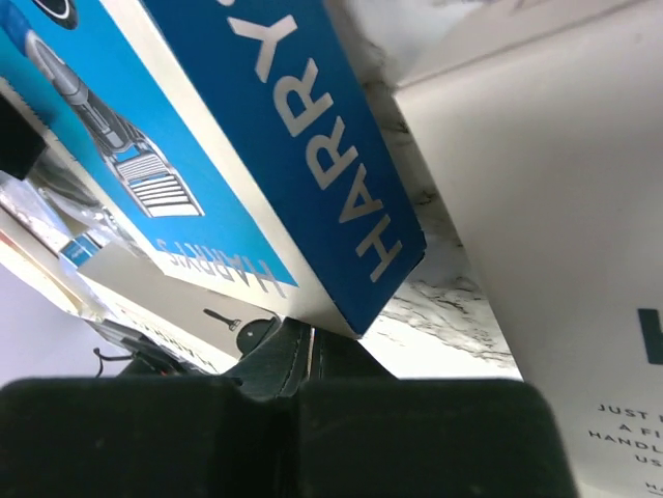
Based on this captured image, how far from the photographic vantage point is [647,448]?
0.250 feet

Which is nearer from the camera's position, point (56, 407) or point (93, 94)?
point (56, 407)

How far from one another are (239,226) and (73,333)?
0.878 metres

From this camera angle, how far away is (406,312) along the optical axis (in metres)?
0.155

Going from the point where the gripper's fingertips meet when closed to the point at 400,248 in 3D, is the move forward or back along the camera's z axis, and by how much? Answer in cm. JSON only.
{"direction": "back", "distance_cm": 4.8}

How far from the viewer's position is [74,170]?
0.148 meters

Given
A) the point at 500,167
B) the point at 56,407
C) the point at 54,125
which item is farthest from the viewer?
the point at 54,125

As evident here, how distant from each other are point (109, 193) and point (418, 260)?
0.108 m

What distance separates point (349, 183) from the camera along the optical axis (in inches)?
3.43

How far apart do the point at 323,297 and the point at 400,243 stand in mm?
24

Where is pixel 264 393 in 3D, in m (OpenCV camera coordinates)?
(-0.011, 0.023, 0.066)

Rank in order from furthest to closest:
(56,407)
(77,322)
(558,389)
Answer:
(77,322) > (558,389) > (56,407)

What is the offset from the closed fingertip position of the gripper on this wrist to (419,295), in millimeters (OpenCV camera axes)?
(36, -4, -6)

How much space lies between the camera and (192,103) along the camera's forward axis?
0.221 ft

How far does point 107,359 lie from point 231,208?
706mm

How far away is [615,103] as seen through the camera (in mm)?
42

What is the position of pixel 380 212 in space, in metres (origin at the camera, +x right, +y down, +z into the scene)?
(0.011, -0.009, 0.095)

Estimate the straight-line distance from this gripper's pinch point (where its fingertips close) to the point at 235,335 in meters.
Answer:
0.090

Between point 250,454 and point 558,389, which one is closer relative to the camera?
point 250,454

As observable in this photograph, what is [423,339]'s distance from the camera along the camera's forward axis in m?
0.163

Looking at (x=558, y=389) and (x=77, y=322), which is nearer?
(x=558, y=389)

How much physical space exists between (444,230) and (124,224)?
0.407 feet

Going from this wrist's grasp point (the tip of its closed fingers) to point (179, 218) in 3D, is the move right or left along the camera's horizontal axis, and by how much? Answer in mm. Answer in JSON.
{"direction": "left", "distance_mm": 37}

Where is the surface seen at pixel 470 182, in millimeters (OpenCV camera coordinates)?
(20, -10, 58)

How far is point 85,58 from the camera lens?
8.1cm

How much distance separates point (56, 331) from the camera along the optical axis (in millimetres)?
773

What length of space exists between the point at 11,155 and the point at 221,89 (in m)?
0.162
